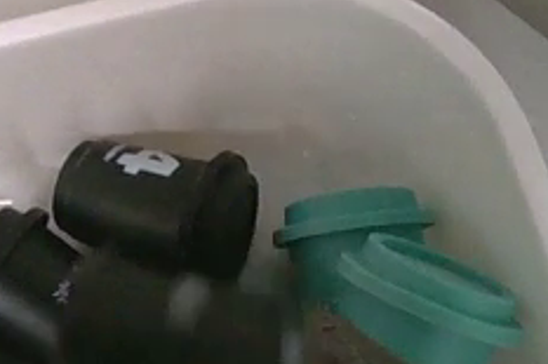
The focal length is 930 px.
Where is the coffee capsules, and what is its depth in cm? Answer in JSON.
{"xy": [156, 207], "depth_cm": 20.6}
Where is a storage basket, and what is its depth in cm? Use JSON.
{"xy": [158, 59], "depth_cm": 19.8}
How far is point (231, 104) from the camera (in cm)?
21.6
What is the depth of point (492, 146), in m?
0.170
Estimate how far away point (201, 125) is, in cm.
22.5
